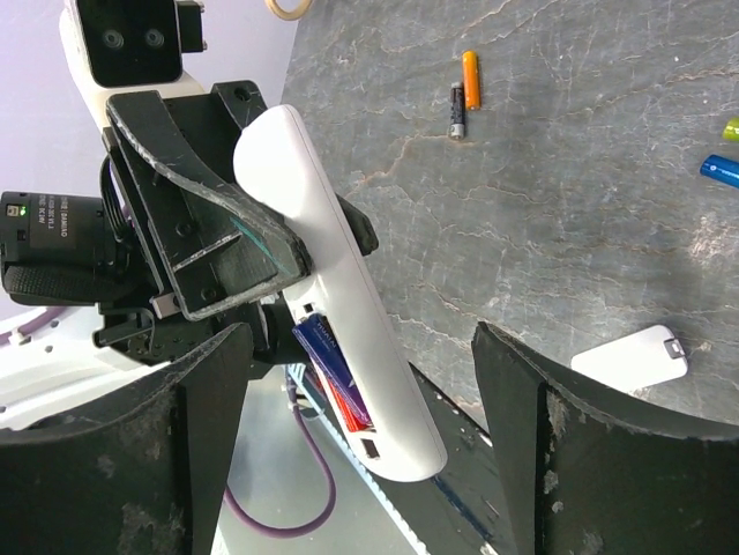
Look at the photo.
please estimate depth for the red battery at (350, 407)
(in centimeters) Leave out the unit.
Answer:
16.2
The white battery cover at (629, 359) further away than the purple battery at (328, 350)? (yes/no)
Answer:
yes
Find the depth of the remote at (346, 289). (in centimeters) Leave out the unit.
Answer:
15.2
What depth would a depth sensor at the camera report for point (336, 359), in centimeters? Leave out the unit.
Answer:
15.8
